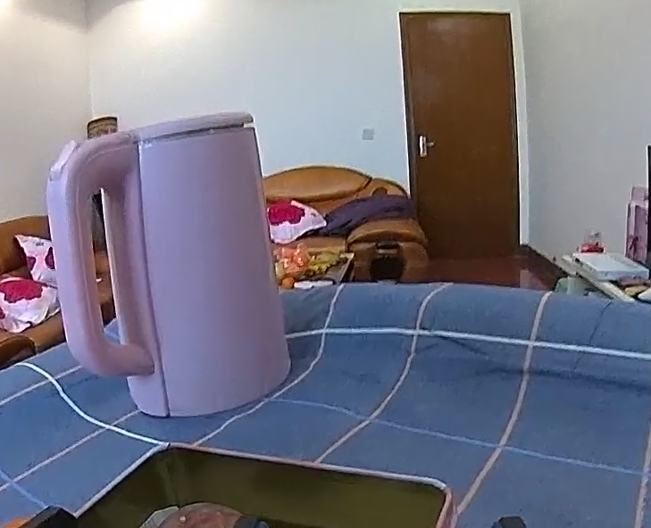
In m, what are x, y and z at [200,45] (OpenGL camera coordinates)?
(-1.016, 1.813, -4.145)

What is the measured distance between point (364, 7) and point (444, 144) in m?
1.28

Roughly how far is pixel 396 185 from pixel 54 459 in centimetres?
371.6

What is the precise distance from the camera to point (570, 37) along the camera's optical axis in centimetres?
293.1

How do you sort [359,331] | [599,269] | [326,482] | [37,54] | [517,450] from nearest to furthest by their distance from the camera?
[326,482], [517,450], [359,331], [599,269], [37,54]

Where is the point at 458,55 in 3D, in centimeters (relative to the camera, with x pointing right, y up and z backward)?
(97.9, 167.0, -400.2)

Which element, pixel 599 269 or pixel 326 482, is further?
pixel 599 269

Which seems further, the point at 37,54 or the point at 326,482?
the point at 37,54

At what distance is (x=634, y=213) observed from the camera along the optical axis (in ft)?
6.73

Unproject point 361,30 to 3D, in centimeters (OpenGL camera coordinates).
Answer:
(23.7, 185.0, -403.4)

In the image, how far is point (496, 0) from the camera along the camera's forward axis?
3894mm

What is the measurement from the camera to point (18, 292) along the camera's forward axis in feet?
7.54

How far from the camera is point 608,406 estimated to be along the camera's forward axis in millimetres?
298

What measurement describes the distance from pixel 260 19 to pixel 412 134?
152.8 centimetres

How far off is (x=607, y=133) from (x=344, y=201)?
184.8 cm

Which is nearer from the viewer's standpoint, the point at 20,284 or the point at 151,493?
the point at 151,493

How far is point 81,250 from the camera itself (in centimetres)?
32.0

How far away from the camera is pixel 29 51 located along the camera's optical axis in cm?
346.7

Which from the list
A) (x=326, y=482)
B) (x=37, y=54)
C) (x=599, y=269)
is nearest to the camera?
(x=326, y=482)

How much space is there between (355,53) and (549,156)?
1.65 meters

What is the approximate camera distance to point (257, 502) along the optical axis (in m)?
0.24

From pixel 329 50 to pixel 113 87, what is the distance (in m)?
1.79

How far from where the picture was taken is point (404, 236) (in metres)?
3.30
